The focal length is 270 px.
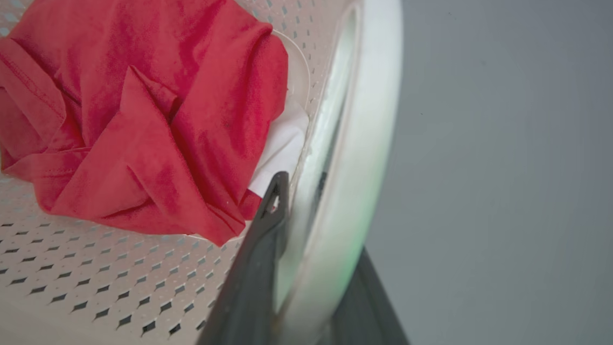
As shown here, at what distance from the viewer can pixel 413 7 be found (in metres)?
0.445

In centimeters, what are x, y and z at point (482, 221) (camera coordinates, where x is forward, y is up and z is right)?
(42.8, -7.7, 27.8)

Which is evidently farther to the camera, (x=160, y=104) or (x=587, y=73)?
(x=587, y=73)

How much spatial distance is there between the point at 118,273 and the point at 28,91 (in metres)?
0.166

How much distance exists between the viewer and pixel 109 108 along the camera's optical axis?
7.81 inches

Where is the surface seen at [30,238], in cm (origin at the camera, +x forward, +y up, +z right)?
(17.8, -4.8, -19.8)

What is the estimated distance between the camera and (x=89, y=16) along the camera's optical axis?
0.201 m

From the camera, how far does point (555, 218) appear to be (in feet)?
1.420

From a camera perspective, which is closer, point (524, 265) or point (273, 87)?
point (273, 87)

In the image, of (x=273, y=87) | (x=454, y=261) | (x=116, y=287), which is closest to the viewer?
(x=116, y=287)

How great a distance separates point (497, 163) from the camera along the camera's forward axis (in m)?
0.441

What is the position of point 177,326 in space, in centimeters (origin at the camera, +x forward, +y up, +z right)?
(16.1, -9.5, -7.9)

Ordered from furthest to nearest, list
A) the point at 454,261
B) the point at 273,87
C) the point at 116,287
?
1. the point at 454,261
2. the point at 273,87
3. the point at 116,287

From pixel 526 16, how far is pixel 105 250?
681 millimetres

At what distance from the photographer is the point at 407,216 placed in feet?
1.376

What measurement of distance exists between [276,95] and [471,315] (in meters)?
0.431

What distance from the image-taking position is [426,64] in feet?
1.454

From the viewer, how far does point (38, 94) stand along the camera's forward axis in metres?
0.198

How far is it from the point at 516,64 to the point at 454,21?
0.422ft

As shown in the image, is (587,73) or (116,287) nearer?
(116,287)

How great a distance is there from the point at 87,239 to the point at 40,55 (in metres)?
0.163

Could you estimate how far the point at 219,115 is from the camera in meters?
0.196
